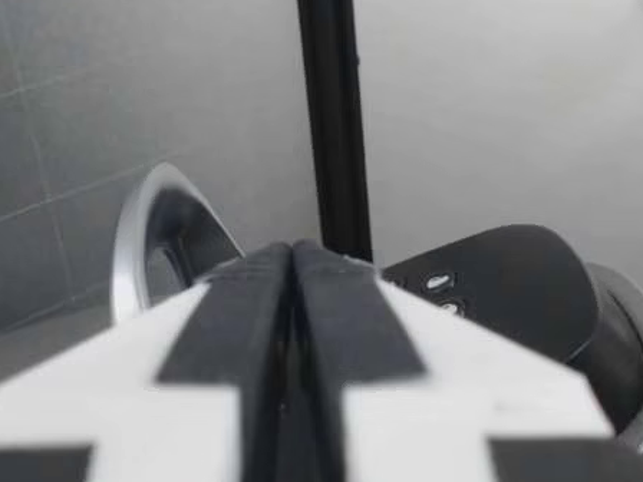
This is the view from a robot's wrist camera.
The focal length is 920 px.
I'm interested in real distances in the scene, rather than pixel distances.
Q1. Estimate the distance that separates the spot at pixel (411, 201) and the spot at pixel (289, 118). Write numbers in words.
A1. Ten centimetres

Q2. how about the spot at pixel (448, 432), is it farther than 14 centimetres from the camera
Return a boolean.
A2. False

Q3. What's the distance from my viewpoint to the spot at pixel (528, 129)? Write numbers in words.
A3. Fifty-five centimetres

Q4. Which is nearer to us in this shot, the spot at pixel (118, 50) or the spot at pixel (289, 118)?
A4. The spot at pixel (118, 50)

